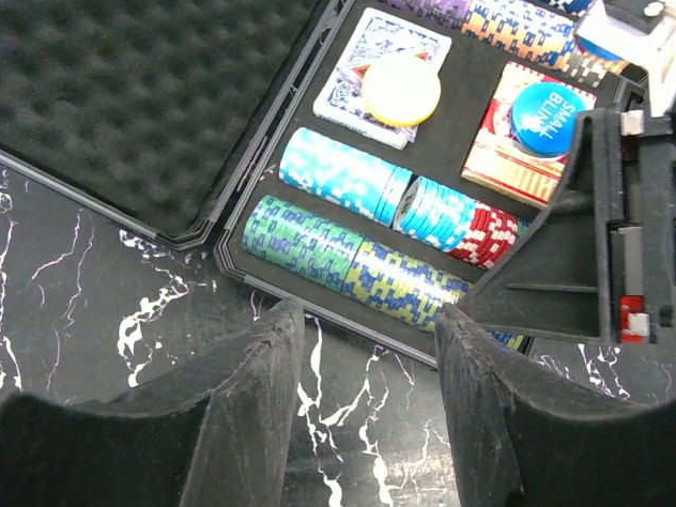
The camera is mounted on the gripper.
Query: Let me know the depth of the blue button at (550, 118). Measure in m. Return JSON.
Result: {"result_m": 0.281}
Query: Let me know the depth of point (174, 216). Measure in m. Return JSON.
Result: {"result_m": 0.301}
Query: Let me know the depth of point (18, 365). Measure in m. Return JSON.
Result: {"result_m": 0.336}
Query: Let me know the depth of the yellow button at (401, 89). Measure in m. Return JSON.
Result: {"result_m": 0.290}
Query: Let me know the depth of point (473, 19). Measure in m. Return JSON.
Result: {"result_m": 0.316}
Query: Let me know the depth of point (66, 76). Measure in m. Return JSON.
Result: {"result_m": 0.271}
